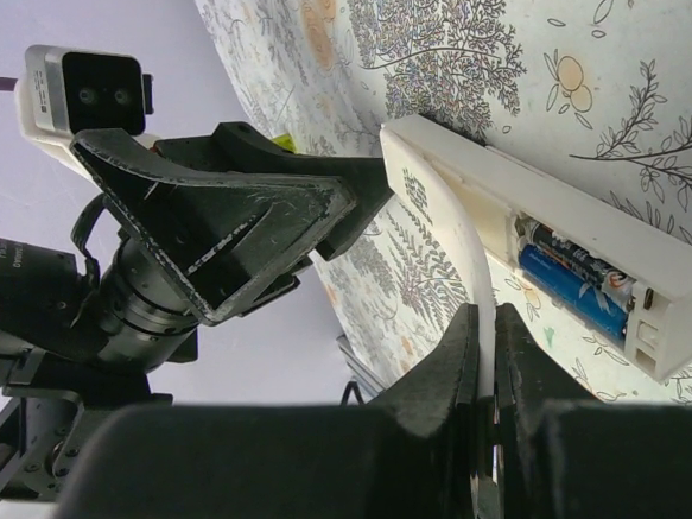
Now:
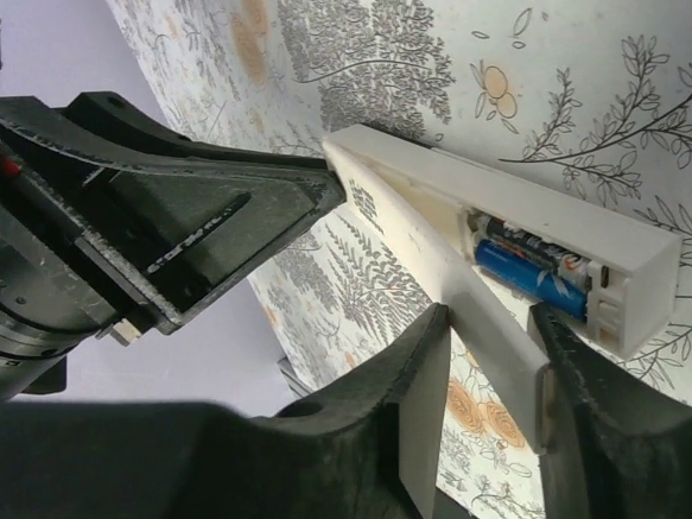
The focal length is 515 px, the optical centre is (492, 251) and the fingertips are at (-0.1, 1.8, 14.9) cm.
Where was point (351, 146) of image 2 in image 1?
[409, 137]
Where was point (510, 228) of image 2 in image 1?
[558, 238]
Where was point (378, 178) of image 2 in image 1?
[431, 170]
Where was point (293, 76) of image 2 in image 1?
[360, 62]
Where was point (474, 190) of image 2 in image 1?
[525, 195]
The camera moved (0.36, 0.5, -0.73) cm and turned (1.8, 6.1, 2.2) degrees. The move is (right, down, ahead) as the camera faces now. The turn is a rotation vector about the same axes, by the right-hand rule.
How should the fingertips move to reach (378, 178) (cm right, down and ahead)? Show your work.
In image 1: (431, 170)
Lens distortion: too large to triangulate
Estimated depth ≈ 17.9 cm
Right of the camera = (x − centre x) × depth / focal length = (378 − 492) × 17.9 / 515 = -4.0 cm
Down from the camera = (y − centre y) × depth / focal length = (178 − 251) × 17.9 / 515 = -2.5 cm
Offset = (right, down, depth) − fingertips = (-4.0, -2.5, 17.9) − (-0.1, 1.8, 14.9) = (-3.9, -4.3, 3.0) cm
Is that point where the fingertips would close? no
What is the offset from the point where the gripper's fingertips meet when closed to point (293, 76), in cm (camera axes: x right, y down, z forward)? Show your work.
In image 1: (360, 62)
Lens distortion: small
Without the rotation = (360, 62) rotated by (-1.8, -6.1, -2.2) degrees = (294, 80)
Disparity in y = 80 − 76 = 4 px, too small to triangulate
Estimated depth ≈ 26.5 cm
Right of the camera = (x − centre x) × depth / focal length = (293 − 492) × 26.5 / 515 = -10.2 cm
Down from the camera = (y − centre y) × depth / focal length = (76 − 251) × 26.5 / 515 = -9.0 cm
Offset = (right, down, depth) − fingertips = (-10.2, -9.0, 26.5) − (-0.1, 1.8, 14.9) = (-10.1, -10.8, 11.6) cm
Is that point where the fingertips would close? no
